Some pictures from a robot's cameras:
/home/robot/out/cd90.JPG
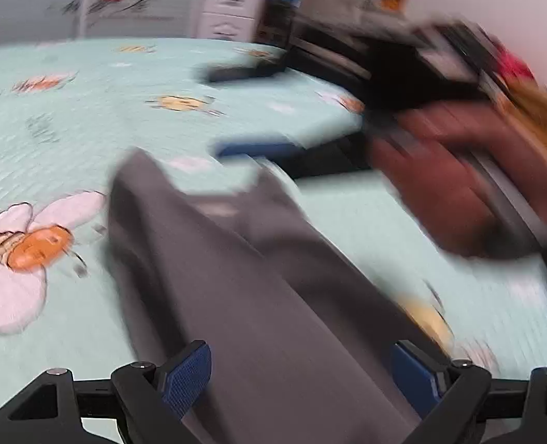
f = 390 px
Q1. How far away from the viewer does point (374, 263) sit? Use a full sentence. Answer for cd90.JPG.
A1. Point (374, 263) has a depth from the camera of 0.368 m.

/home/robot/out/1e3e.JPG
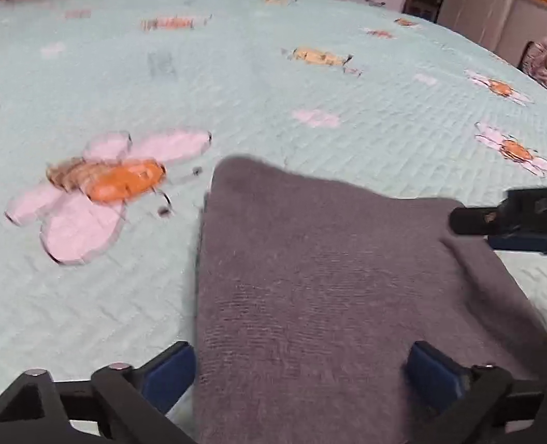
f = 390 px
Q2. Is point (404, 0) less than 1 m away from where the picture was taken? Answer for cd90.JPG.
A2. no

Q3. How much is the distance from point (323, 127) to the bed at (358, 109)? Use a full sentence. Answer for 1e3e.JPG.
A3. The distance separating point (323, 127) and the bed at (358, 109) is roughly 0.089 m.

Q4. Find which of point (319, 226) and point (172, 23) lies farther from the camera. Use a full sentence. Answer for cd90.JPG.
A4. Comparing point (319, 226) with point (172, 23), the object at greater depth is point (172, 23).

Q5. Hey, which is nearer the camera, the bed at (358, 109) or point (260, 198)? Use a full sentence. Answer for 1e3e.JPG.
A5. The nearer to the camera, of the bed at (358, 109) and point (260, 198), is point (260, 198).

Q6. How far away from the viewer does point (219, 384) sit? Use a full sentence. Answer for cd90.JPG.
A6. Measured from the camera, point (219, 384) is 0.168 m away.

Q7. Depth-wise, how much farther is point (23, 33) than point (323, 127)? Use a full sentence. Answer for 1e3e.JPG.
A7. Point (23, 33) sits deeper in the scene than point (323, 127), by 0.251 m.

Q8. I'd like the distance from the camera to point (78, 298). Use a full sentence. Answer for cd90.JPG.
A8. The distance between the lens and point (78, 298) is 0.253 m.

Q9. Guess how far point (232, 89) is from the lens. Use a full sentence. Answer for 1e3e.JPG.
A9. Point (232, 89) sits 0.473 m from the camera.

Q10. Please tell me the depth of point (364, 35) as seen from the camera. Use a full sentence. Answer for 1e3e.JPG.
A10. Judging by eye, point (364, 35) is 0.856 m from the camera.

